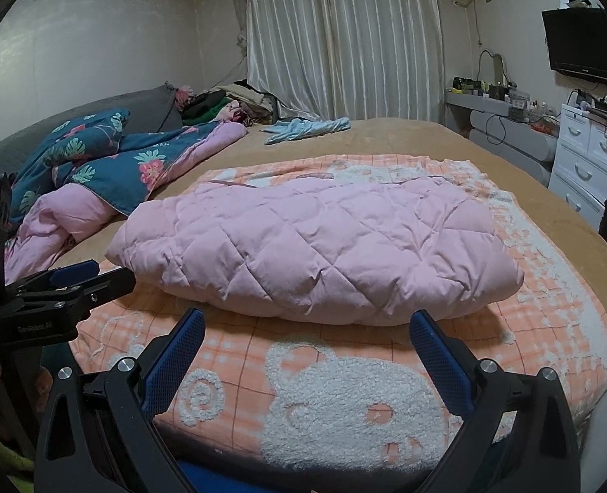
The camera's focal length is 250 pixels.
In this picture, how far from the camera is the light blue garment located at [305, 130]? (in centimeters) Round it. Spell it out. One hundred twenty-four centimetres.
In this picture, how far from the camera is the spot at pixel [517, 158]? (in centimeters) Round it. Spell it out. One hundred twenty-one centimetres.
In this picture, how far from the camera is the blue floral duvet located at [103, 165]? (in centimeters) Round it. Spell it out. Seventy centimetres.
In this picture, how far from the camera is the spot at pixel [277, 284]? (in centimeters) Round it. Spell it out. Twenty-seven centimetres.
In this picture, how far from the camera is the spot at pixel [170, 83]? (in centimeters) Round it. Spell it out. One hundred ninety-eight centimetres.
